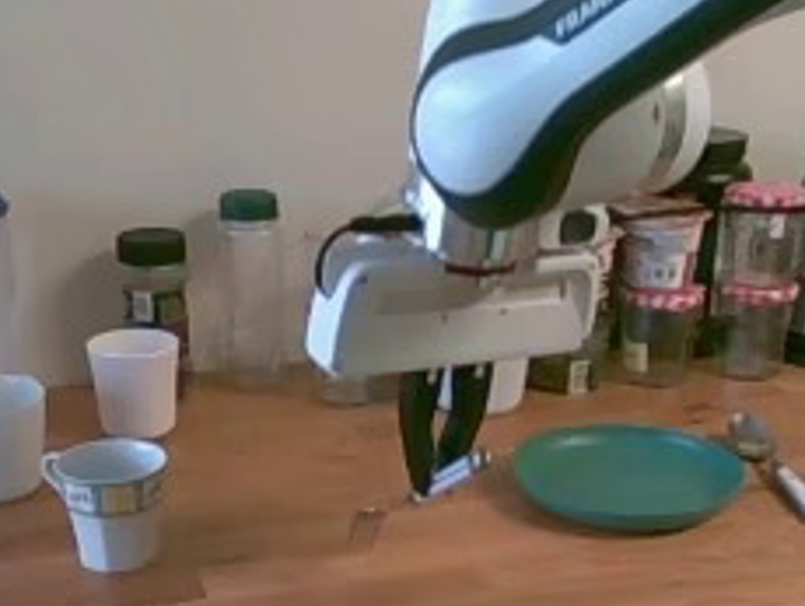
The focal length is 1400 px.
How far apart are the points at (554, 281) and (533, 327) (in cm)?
3.2
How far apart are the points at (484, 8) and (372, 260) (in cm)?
15.5
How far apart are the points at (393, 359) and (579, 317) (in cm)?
13.9
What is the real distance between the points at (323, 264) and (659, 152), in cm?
20.8
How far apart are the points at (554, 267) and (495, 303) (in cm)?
4.3
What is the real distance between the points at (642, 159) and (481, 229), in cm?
9.6
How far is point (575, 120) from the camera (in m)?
0.660
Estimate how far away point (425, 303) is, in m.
0.869
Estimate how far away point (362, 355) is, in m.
0.863
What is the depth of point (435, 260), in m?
0.857
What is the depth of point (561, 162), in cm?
68.0
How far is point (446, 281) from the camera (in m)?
0.863
